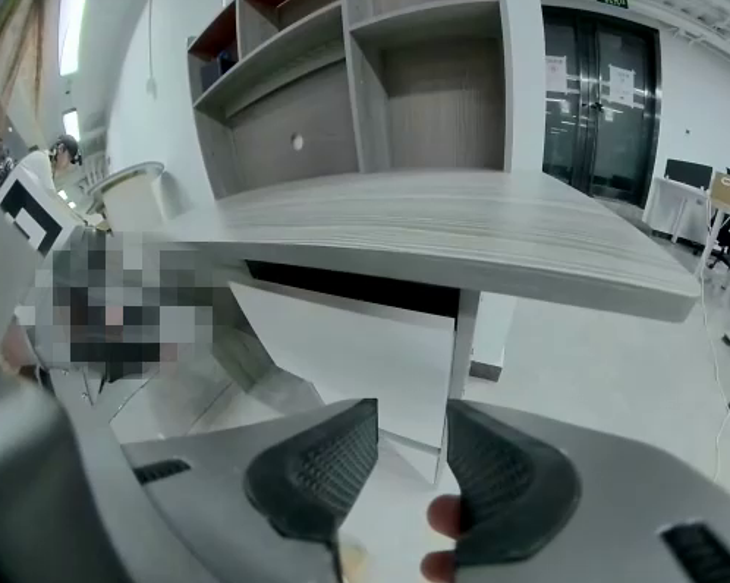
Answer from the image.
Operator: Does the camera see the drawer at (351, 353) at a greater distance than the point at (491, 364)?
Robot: no
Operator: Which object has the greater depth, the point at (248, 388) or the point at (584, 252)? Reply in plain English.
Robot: It's the point at (248, 388).
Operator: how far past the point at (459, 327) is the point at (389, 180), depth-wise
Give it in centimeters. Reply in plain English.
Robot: The point at (389, 180) sits 12.6cm further back.
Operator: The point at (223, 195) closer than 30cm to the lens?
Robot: no
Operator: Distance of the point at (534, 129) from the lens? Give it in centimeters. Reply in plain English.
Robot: About 29.0cm.
